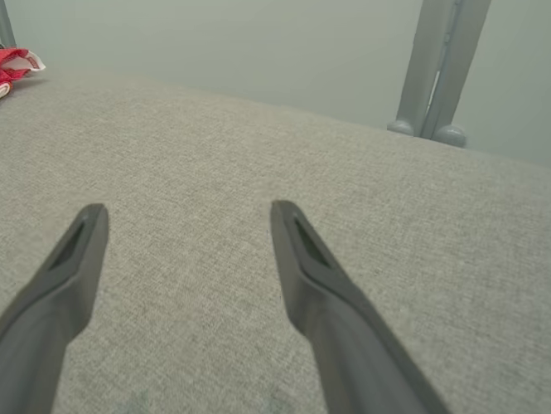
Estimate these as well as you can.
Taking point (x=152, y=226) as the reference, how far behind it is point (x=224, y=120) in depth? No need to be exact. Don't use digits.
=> one hundred twenty-two millimetres
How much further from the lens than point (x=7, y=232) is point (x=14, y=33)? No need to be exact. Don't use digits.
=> seven hundred thirty-two millimetres
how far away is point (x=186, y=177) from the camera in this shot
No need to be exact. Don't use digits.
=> two hundred forty-seven millimetres
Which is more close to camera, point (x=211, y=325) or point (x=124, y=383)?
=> point (x=124, y=383)
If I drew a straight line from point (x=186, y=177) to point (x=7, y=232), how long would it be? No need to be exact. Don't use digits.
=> one hundred eight millimetres
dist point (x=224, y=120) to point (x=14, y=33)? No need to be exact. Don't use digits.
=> nine hundred fifty-seven millimetres
